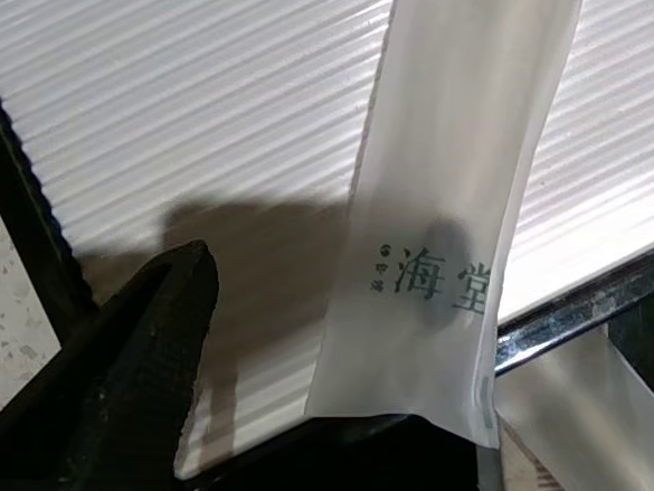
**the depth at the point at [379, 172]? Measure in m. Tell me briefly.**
About 0.141 metres.

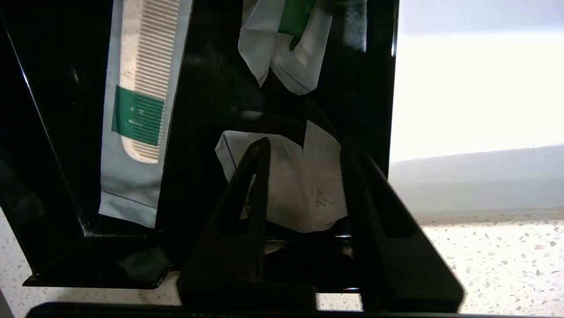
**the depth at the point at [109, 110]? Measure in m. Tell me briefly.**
About 0.164 metres.

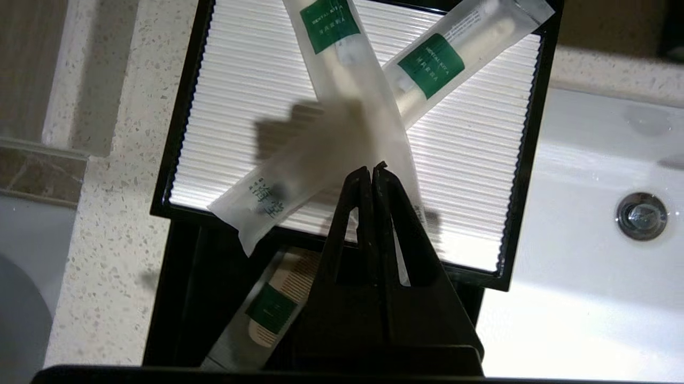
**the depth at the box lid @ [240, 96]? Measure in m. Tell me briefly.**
About 0.210 metres.

